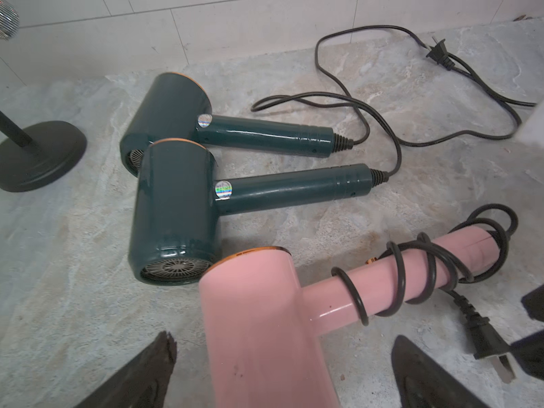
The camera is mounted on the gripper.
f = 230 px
For this image, determine the depth of the pink hair dryer at (x=255, y=318). Reply in plain English. The pink hair dryer at (x=255, y=318) has a depth from the camera of 5.1 inches.
Any idea how far the spot at (x=301, y=48) is from the pink hair dryer at (x=255, y=318)? Reply in plain English. In the real scene, the spot at (x=301, y=48) and the pink hair dryer at (x=255, y=318) are separated by 17.3 inches, point to point.
I'd like the distance from the camera to the spot at (x=157, y=88). Reply in plain English. The spot at (x=157, y=88) is at a depth of 10.4 inches.
Depth of the spot at (x=88, y=21) from the viewer? Reply in plain English. The spot at (x=88, y=21) has a depth from the camera of 15.6 inches.
How far off is the spot at (x=59, y=39) from whoever took this picture? Reply in plain English. From the viewpoint of this photo, the spot at (x=59, y=39) is 16.0 inches away.
Pick the nearer of the spot at (x=476, y=357) and the spot at (x=240, y=53). Reply in plain English. Between the spot at (x=476, y=357) and the spot at (x=240, y=53), the one more in the foreground is the spot at (x=476, y=357).
